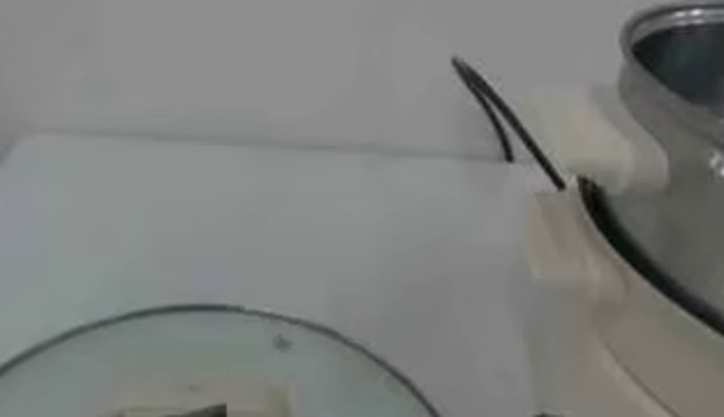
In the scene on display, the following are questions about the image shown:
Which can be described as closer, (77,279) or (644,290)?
(644,290)

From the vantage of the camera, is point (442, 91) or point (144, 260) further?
point (442, 91)

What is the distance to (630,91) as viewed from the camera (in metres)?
0.337

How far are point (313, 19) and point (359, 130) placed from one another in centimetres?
10.9

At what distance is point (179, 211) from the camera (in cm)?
58.5

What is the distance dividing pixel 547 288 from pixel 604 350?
47 millimetres

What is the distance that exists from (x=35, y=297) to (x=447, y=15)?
1.285ft

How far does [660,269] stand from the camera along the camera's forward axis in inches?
12.66

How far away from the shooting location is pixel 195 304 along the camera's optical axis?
483 mm

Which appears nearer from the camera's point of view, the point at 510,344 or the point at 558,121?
the point at 558,121

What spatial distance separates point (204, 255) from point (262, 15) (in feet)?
0.714

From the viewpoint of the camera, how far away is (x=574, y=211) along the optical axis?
14.75 inches

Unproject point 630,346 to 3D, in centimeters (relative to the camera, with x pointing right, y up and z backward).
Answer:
(12.2, -6.3, -34.8)

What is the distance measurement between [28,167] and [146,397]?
0.286 m

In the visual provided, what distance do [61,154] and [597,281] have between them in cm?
47.1

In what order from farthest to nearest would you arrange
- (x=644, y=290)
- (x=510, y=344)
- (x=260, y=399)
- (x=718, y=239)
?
(x=510, y=344), (x=260, y=399), (x=644, y=290), (x=718, y=239)

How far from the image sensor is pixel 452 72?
67.4 cm

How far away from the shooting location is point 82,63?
645 mm

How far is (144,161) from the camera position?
645mm

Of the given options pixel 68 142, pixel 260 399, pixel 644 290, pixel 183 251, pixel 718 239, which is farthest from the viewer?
pixel 68 142

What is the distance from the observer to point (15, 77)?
2.120ft

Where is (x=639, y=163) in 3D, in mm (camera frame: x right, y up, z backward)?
(112, 18, -312)

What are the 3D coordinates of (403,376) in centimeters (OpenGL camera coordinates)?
(2.5, -10.2, -46.2)
